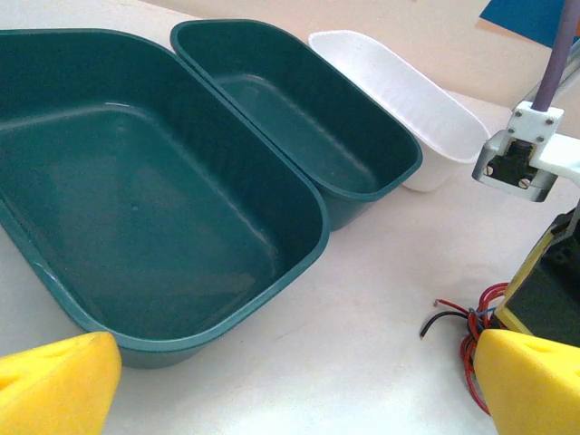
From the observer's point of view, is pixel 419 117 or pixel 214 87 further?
pixel 419 117

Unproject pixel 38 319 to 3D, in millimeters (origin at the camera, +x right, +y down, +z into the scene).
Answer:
(-137, 56, 192)

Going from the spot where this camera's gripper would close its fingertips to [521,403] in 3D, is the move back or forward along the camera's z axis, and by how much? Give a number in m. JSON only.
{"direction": "back", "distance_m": 0.017}

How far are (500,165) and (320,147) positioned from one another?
0.720ft

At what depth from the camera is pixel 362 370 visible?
0.25 metres

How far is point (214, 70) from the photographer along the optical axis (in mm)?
384

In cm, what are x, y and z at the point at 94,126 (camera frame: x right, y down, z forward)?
(-16.0, -7.4, 28.9)

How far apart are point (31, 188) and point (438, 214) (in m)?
0.38

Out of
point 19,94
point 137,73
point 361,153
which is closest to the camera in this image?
point 19,94

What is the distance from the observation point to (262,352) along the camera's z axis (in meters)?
0.23

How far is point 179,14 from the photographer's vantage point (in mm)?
473

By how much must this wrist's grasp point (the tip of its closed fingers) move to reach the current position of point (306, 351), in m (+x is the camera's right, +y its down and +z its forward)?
(0.009, 0.056, 0.147)

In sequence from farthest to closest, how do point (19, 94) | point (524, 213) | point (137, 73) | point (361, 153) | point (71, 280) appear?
1. point (524, 213)
2. point (361, 153)
3. point (137, 73)
4. point (19, 94)
5. point (71, 280)

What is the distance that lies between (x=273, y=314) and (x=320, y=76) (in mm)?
271

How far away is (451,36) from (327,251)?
52.7 cm

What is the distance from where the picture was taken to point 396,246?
13.53 inches

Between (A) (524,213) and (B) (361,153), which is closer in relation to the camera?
(B) (361,153)

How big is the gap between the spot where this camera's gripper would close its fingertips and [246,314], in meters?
0.08

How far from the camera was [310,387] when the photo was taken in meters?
0.23

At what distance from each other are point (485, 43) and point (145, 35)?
0.58 metres

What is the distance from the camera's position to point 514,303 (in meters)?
0.20

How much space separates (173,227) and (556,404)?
23.7 cm

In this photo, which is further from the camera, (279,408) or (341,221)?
(341,221)

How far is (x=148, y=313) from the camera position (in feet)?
0.70

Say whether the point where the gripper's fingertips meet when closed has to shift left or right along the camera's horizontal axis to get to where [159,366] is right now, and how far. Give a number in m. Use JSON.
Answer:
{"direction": "left", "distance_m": 0.070}

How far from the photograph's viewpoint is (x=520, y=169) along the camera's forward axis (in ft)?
0.63

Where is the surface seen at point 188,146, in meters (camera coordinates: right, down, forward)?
(-0.087, -0.061, 0.306)
